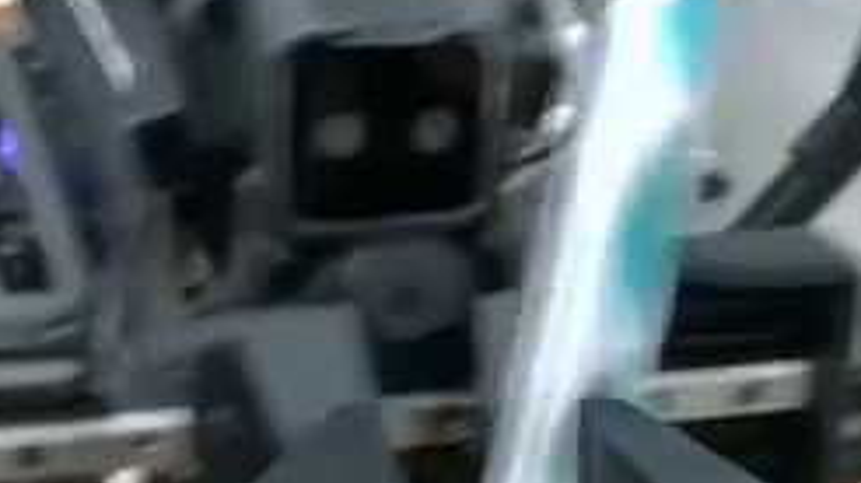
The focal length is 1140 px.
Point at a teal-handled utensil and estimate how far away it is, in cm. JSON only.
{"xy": [586, 281], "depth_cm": 10.6}
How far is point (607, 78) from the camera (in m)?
0.098
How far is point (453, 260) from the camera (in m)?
0.225
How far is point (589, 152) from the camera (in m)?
0.101
